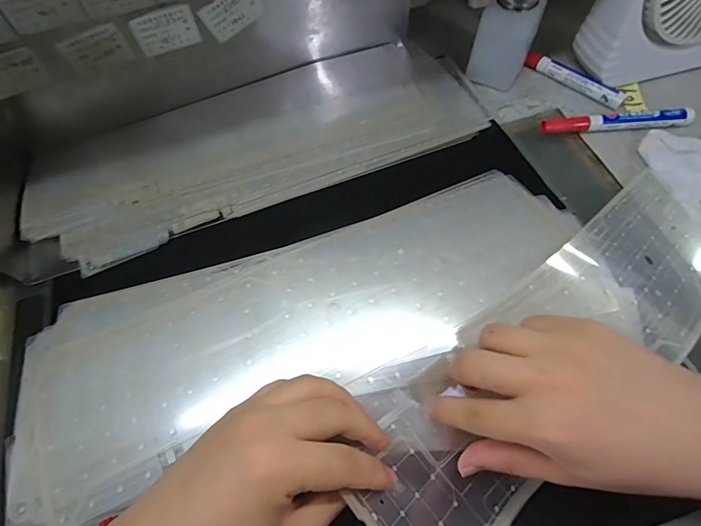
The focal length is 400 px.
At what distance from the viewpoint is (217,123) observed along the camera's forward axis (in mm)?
431

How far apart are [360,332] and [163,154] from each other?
296mm

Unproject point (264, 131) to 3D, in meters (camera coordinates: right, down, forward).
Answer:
(-0.093, -0.141, 0.417)

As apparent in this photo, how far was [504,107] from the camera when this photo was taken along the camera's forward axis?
1.489 feet

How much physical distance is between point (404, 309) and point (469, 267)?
0.06 meters

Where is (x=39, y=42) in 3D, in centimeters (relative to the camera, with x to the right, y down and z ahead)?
(-28.9, -20.4, 34.9)

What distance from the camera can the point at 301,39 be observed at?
1.453 ft

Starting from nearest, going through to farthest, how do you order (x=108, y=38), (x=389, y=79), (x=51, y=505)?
1. (x=51, y=505)
2. (x=108, y=38)
3. (x=389, y=79)

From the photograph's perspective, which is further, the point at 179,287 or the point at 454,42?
the point at 454,42

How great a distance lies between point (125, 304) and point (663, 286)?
42.4cm

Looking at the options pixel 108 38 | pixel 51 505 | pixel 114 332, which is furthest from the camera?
pixel 108 38

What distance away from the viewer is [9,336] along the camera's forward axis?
0.35 meters

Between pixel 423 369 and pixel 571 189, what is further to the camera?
pixel 571 189

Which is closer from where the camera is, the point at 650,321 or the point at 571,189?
the point at 650,321

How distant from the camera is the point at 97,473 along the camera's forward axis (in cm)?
24.8

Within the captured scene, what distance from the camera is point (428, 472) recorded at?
0.842ft

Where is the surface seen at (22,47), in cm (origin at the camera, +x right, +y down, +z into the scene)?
(-30.4, -19.9, 34.7)

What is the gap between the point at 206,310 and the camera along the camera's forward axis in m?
0.30

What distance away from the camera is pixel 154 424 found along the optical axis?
0.26 meters

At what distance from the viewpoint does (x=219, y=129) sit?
1.393 ft

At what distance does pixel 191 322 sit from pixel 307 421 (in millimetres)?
134

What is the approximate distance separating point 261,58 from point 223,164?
0.14m

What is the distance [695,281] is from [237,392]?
373 mm
